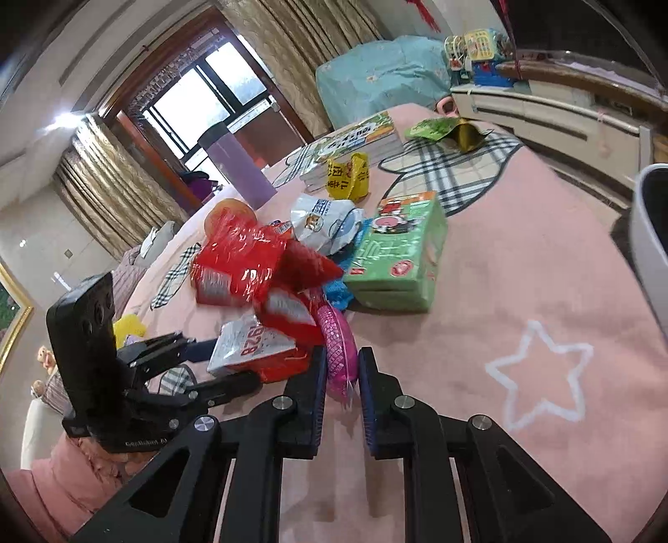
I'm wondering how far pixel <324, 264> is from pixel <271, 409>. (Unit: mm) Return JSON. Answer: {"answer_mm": 79}
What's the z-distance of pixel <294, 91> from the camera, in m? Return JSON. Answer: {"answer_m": 1.773}
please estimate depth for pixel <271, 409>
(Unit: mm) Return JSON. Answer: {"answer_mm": 75}
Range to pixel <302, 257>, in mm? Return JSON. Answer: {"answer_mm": 124}
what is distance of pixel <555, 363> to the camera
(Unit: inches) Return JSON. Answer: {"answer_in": 3.4}
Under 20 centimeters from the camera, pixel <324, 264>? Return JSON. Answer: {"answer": true}
